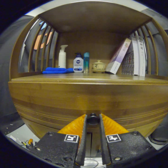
**Question:** What's the as-the-crow-flies distance from point (48, 106) to the lidded ceramic cup at (98, 65)? In cm, please. No need to be exact. Answer in JSON.
**Answer:** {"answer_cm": 33}

**Question:** In terms of distance to the camera, which is greater: the lidded ceramic cup at (98, 65) or point (71, 132)? Answer in JSON.
**Answer:** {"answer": "lidded ceramic cup at (98, 65)"}

**Question:** What depth does the camera see the white pump bottle at (63, 57) at? In cm, please. No need to be exact. Answer in JSON.
**Answer:** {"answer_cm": 40}

**Question:** Which of the folded blue cloth at (56, 70) and the slim teal bottle at (86, 62) is at the front, depth-wise? Answer in JSON.
**Answer:** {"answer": "folded blue cloth"}

**Question:** Depth check: is point (91, 81) in front of point (40, 120) from the camera's point of view? Answer in JSON.
**Answer:** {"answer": true}

**Question:** depth of point (87, 66)
In cm, please. No need to be exact. Answer in JSON.
**Answer:** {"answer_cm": 44}

